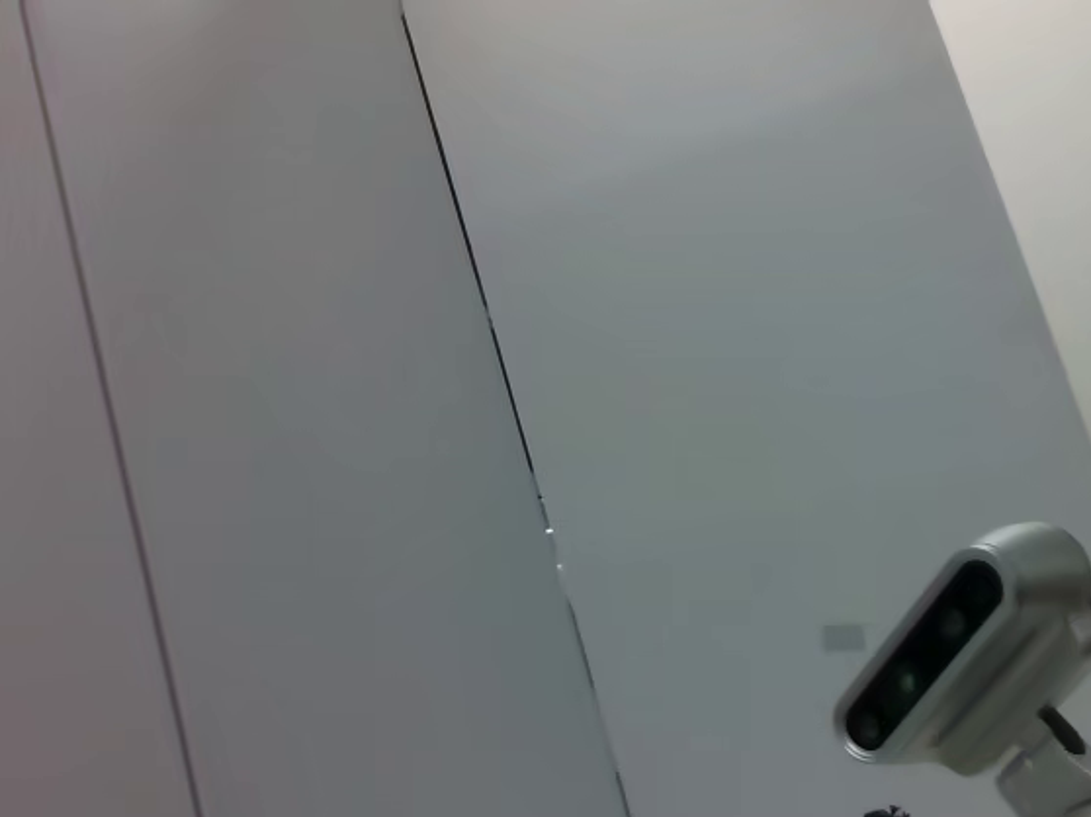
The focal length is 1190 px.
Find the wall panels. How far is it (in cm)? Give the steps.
Location: (745, 393)
Endpoints: (544, 489), (1052, 343)
Size in the image = √((1052 - 544)² + (489 - 343)²) = 529 px
True size ≈ 40.6 cm
Distance = focal length × true size / size in the image = 1190 × 40.6 / 529 = 91.3 cm
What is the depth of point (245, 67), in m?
0.813
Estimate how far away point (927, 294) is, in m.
0.895
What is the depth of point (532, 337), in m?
1.005
